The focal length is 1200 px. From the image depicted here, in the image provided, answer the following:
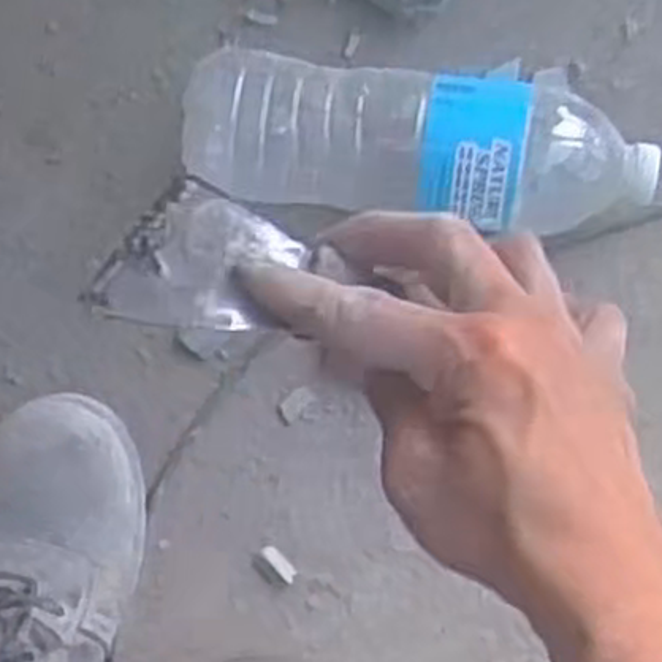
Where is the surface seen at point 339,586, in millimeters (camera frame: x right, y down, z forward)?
(5, 143, 665)

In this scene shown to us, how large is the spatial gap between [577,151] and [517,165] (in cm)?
3.6

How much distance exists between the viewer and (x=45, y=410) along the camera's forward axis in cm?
65.0

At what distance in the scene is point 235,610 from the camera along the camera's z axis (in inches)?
26.40

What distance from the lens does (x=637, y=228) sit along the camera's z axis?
0.694 m

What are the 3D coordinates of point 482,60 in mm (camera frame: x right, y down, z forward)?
(88, -155, 715)

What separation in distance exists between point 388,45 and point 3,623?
1.297ft

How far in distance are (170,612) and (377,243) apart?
1.103ft

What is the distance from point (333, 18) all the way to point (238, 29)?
0.186 feet

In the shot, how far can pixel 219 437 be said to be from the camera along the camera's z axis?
2.248ft

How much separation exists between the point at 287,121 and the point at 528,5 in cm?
17.9

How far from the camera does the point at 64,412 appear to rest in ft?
2.130

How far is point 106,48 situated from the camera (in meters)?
0.745

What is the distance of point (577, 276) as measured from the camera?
69.1cm

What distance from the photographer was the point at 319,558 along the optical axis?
2.200ft

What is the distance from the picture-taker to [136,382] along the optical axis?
2.284 ft

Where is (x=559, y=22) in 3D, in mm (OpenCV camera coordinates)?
(134, -178, 720)

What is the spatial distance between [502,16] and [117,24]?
22.9 cm
